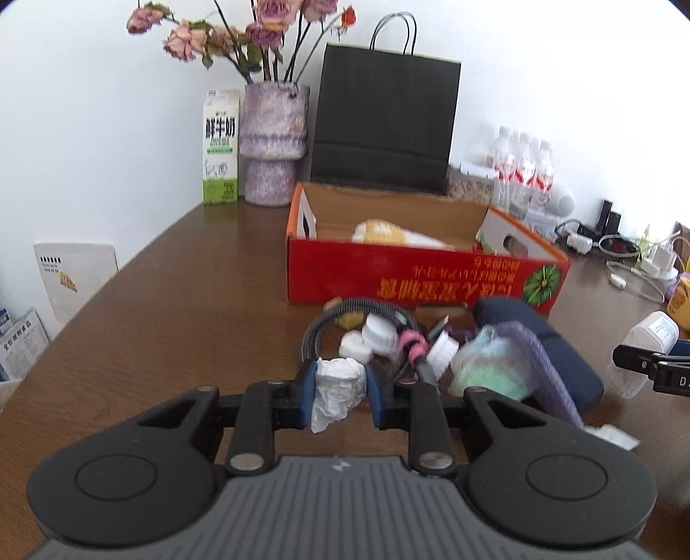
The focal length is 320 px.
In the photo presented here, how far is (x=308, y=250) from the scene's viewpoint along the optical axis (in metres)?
0.282

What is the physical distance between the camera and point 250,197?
59.9 centimetres

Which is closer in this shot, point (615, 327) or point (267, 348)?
point (267, 348)

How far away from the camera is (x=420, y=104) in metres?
0.503

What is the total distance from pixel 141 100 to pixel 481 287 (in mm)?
809

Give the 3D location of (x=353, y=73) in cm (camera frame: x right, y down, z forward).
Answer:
(2.1, -38.5, 48.5)

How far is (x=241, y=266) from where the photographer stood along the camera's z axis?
374 millimetres

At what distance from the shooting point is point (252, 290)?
0.330 metres

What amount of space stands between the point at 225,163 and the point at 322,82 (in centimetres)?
24.2

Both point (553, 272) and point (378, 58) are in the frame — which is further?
point (378, 58)

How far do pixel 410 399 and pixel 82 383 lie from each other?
24.8cm

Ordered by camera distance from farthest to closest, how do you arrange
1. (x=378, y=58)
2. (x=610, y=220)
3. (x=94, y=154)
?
(x=610, y=220)
(x=94, y=154)
(x=378, y=58)

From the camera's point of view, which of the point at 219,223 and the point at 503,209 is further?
the point at 503,209

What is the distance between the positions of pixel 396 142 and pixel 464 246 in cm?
22.5

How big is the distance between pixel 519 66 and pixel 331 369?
0.799 metres

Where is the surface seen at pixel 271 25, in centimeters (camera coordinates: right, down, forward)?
(-10.7, -39.8, 35.8)

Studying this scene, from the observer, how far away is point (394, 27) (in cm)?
50.5

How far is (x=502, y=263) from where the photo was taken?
0.994 ft

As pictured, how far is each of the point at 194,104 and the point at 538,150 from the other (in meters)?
0.806

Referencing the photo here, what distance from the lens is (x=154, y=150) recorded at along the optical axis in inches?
24.68

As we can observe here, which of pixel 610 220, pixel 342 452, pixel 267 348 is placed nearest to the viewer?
pixel 342 452

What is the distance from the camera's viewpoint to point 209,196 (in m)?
0.592

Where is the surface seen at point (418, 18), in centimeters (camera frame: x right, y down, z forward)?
(16.3, -58.0, 49.4)
